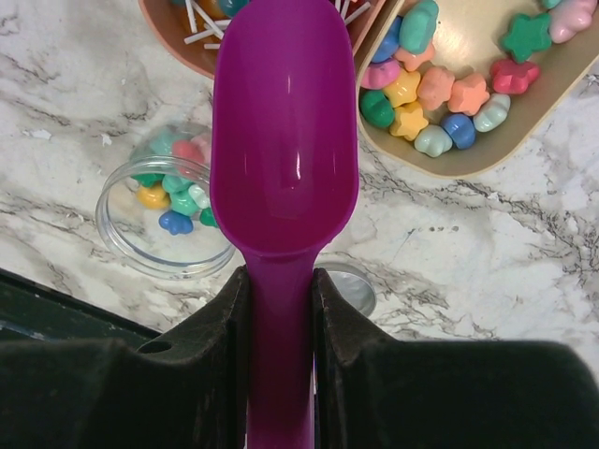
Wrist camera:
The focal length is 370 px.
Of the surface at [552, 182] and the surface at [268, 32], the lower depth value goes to the surface at [268, 32].
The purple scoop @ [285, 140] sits 16.3cm from the camera.
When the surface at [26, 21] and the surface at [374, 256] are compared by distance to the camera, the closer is the surface at [26, 21].
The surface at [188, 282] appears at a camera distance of 33.1cm.
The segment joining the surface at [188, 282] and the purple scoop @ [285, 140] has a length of 21.2cm.
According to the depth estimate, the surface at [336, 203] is 14.5cm from the camera.
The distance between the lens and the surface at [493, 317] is 36.8cm.
